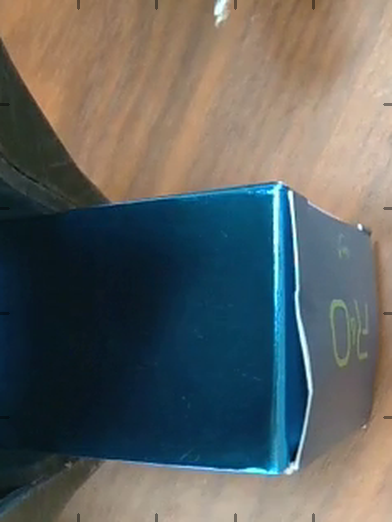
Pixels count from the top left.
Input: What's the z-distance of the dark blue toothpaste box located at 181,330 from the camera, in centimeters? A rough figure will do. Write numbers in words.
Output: Nine centimetres.
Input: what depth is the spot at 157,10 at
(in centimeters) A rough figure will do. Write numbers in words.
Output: Sixteen centimetres.
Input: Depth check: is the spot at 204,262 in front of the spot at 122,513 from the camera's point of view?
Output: Yes.
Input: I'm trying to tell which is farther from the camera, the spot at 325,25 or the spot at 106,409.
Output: The spot at 325,25.
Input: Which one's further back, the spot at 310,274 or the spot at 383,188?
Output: The spot at 383,188.
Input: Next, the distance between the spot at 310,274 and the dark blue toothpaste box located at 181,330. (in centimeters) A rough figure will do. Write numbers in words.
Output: Two centimetres.
